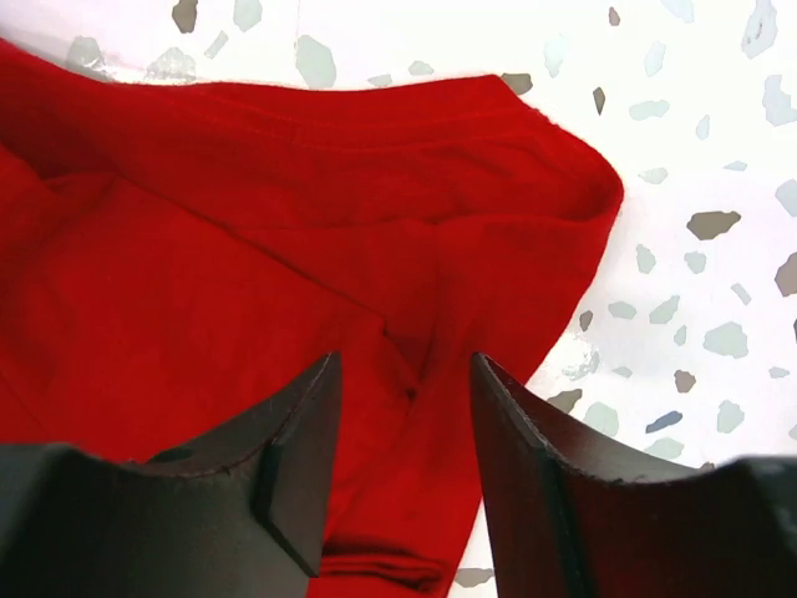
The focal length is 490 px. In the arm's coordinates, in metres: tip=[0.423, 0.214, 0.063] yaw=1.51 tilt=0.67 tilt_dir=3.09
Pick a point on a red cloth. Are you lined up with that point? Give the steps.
Red cloth: at (206, 237)
Going straight down, the gripper lands at: (406, 330)
Error right in the image ~ -0.076 m
Error up in the image ~ 0.036 m
Image right, in the arm's axes = (cos(yaw), sin(yaw)) = (cos(1.51), sin(1.51)) = (0.061, 0.998)
Image up, in the arm's axes = (-sin(yaw), cos(yaw)) = (-0.998, 0.061)
Move = error right * image right + error up * image up = -0.076 * (0.061, 0.998) + 0.036 * (-0.998, 0.061) = (-0.041, -0.074) m
Target = tip + move = (0.423, 0.214) + (-0.041, -0.074) = (0.382, 0.140) m
Distance to move = sqrt((-0.041)**2 + (-0.074)**2) = 0.085 m
Lined up (within 0.02 m)? 0.085 >= 0.02, so no
